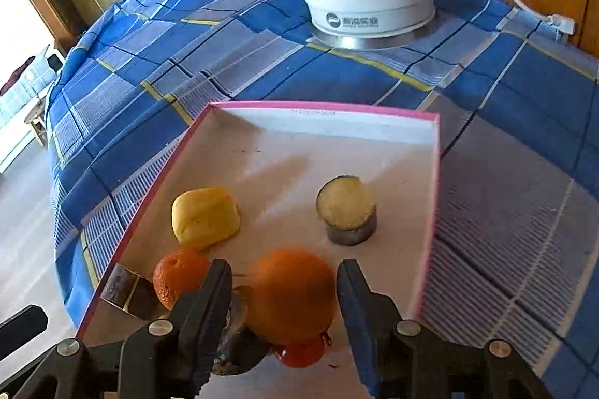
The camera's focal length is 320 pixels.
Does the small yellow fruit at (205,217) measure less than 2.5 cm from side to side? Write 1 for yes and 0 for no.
0
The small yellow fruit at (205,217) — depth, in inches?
Around 7.8 in.
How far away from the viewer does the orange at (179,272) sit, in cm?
Around 16.4 cm.
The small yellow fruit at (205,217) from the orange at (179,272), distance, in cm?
Around 4.4 cm.
